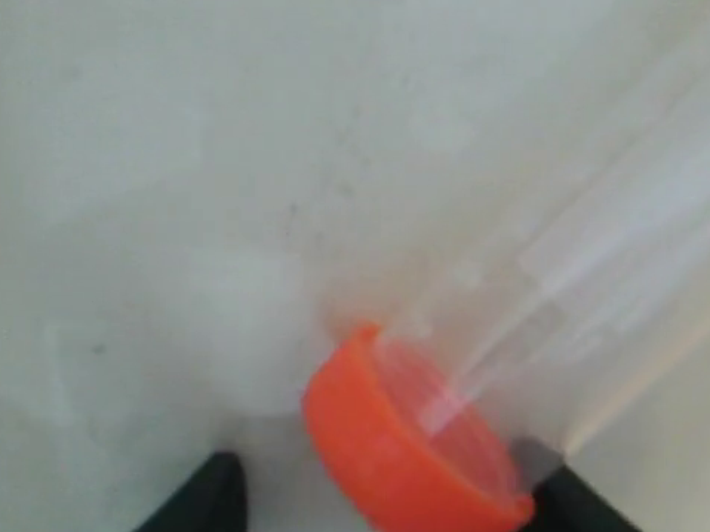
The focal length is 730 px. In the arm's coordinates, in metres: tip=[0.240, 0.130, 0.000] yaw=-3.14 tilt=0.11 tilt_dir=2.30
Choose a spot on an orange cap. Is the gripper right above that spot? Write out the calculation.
Orange cap: pixel (405, 479)
Going straight down, the gripper lands at: (373, 492)
Gap right in the picture ≈ 0.001 m
Gap up in the picture ≈ 0.024 m
Picture right, in the arm's axes = (cos(yaw), sin(yaw)) = (cos(-3.14), sin(-3.14)) = (-1.000, -0.002)
Picture up, in the arm's axes = (-sin(yaw), cos(yaw)) = (0.002, -1.000)
Move = gap right × picture right + gap up × picture up = 0.001 × (-1.000, -0.002) + 0.024 × (0.002, -1.000) = (-0.001, -0.024) m
New position = tip + move = (0.240, 0.130) + (-0.001, -0.024) = (0.239, 0.106) m
Length of the move = √((-0.001)² + (-0.024)²) = 0.024 m
Lined up (within 0.02 m)? 0.024 ≥ 0.02, so no
